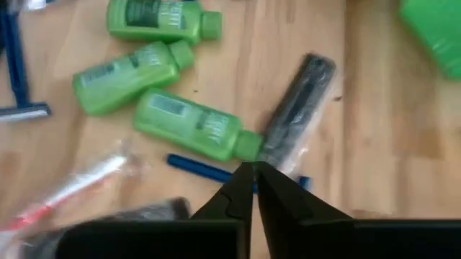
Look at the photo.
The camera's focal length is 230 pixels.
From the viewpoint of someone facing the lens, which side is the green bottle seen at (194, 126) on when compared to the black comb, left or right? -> Right
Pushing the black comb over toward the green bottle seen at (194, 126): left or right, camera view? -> Left
